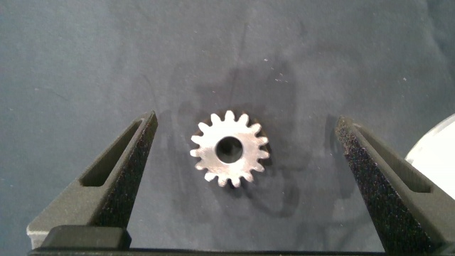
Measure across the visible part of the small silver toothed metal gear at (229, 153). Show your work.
Physical size: about 4.0 cm
Opposite edges: (228, 178), (231, 111)
Size in the image = sqrt((231 - 228)^2 + (178 - 111)^2) = 67 px
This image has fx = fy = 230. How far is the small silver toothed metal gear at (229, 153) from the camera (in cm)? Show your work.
Distance = focal length * physical size / size in the image = 230 * 4.0 / 67 = 13.7 cm
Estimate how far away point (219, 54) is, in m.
0.139
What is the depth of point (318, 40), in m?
0.135
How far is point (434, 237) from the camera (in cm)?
6.3
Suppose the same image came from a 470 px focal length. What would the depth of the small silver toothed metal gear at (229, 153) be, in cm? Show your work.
Distance = focal length * physical size / size in the image = 470 * 4.0 / 67 = 28.1 cm
